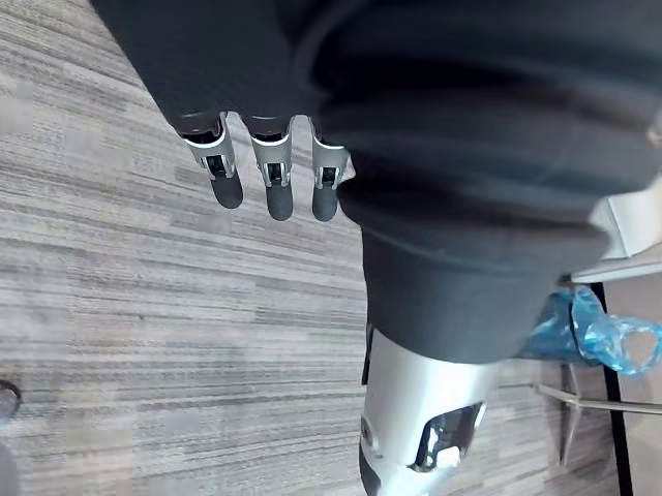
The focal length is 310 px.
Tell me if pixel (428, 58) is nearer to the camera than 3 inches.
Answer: yep
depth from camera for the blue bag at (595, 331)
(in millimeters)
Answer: Around 878 millimeters.
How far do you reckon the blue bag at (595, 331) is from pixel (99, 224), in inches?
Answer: 46.7 inches or so.
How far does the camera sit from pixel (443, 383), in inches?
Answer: Looks like 2.9 inches.
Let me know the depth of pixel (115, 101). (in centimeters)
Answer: I'd estimate 52.6 centimeters.
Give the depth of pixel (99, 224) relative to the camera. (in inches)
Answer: Somewhere near 19.4 inches.
